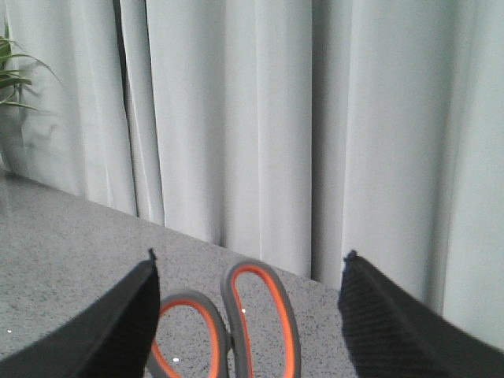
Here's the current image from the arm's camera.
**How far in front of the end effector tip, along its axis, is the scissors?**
0.054m

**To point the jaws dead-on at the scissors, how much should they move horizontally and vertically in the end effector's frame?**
0.016m to the left, 0.070m down

